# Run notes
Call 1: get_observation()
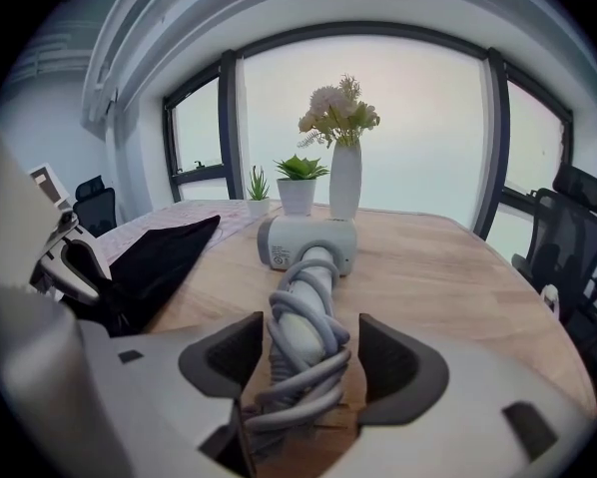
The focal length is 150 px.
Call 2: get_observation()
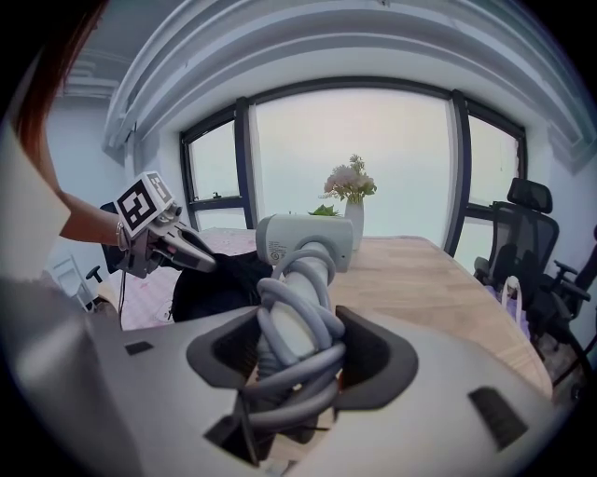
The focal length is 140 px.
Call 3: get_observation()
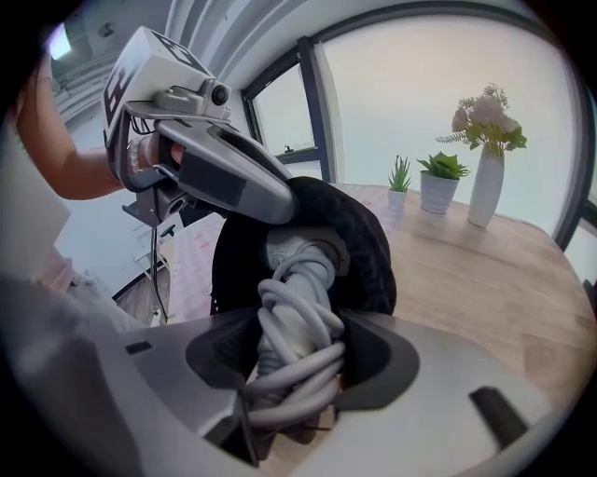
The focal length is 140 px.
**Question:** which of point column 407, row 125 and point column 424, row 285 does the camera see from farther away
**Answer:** Point column 407, row 125 is the more distant one.

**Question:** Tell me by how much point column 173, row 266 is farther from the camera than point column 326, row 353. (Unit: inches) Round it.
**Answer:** The gap is 10 inches.

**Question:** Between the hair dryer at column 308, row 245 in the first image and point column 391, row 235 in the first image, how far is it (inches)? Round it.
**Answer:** Roughly 9 inches.

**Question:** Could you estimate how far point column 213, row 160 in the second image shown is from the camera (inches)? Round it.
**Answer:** 47 inches from the camera.

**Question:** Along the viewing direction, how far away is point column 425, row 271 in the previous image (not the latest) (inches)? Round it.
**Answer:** Estimated at 14 inches.

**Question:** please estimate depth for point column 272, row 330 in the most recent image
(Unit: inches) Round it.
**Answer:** Its depth is about 3 inches.

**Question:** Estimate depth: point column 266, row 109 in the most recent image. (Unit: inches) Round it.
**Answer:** 44 inches, roughly.

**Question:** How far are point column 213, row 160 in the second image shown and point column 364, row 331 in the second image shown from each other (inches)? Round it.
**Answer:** About 67 inches, straight-line.

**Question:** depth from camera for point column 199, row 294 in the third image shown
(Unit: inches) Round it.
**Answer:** About 9 inches.

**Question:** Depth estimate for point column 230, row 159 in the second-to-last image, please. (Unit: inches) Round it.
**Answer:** About 45 inches from the camera.

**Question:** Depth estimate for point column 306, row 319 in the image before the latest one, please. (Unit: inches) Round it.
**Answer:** About 3 inches.

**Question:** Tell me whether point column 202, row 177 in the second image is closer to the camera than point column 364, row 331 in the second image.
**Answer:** No

